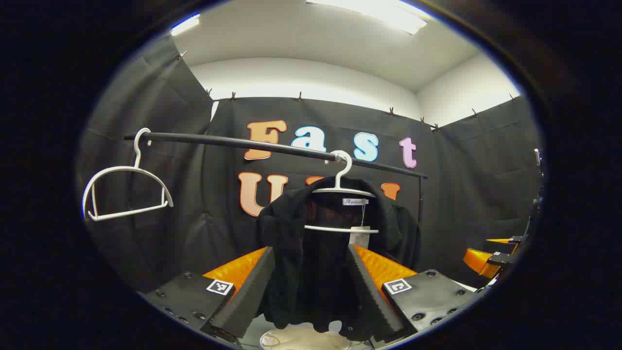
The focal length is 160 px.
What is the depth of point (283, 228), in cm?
31.7
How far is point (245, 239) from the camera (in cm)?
89.2
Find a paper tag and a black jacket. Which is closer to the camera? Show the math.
Paper tag: pixel (348, 201), depth ≈ 31.5 cm
Black jacket: pixel (292, 293), depth ≈ 27.5 cm
Comparison: 27.5 < 31.5
Closer to the camera: black jacket
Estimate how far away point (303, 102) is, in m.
1.086
